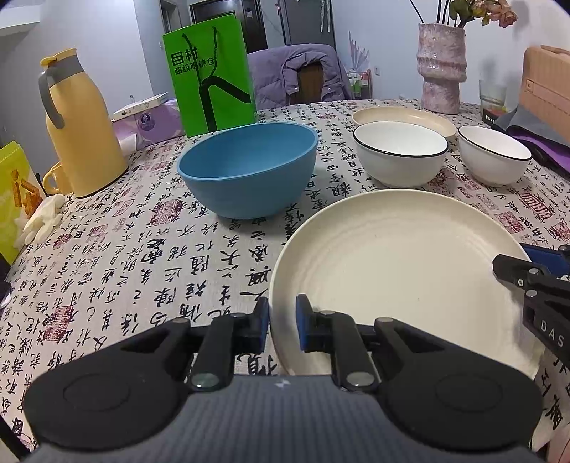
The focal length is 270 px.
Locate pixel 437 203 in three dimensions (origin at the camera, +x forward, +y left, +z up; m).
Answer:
(0.209, -0.138, 0.030)

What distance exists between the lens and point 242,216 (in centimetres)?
26.0

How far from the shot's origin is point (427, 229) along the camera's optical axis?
21.1 cm

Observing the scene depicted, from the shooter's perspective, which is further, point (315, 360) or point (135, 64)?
point (135, 64)

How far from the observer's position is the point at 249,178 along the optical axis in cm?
21.5

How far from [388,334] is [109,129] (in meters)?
0.601

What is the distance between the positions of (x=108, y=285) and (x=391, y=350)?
280mm

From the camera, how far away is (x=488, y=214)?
240 mm

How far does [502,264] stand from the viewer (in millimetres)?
153

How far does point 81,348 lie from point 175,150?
46.2 cm

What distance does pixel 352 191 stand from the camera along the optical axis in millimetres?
305

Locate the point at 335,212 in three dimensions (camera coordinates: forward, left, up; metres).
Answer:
(0.216, -0.042, 0.020)

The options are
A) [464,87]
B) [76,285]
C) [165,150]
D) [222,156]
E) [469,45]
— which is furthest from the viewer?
[464,87]

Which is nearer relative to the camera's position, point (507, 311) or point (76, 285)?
point (507, 311)

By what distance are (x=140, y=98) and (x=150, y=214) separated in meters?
2.794

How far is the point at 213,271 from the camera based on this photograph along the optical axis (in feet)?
0.781

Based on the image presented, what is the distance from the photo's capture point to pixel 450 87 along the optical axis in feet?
1.653

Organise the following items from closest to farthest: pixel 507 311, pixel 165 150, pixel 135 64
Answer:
pixel 507 311 < pixel 165 150 < pixel 135 64

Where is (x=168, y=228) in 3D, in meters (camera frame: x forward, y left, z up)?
(0.305, 0.141, 0.010)

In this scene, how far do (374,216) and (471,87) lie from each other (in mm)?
1040

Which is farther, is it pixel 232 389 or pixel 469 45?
pixel 469 45

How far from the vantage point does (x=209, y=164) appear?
31.5 centimetres

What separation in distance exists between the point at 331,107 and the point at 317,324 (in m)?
0.668
